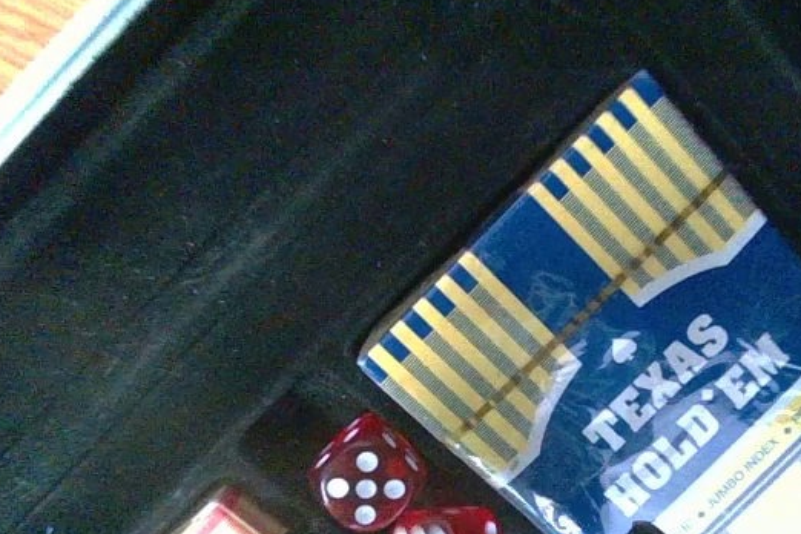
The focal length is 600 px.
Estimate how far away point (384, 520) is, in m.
0.106
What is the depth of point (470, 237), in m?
0.099
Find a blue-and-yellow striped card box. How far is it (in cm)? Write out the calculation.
Position in the image: (628, 355)
Endpoints: (534, 520), (796, 258)
Apparent span = sqrt((796 - 534)^2 + (520 - 258)^2) = 371 px
Physical span ≈ 6.3 cm
Depth = focal length * physical span / apparent span = 600 * 6.3 / 371 = 10.2 cm
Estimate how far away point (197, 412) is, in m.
0.114
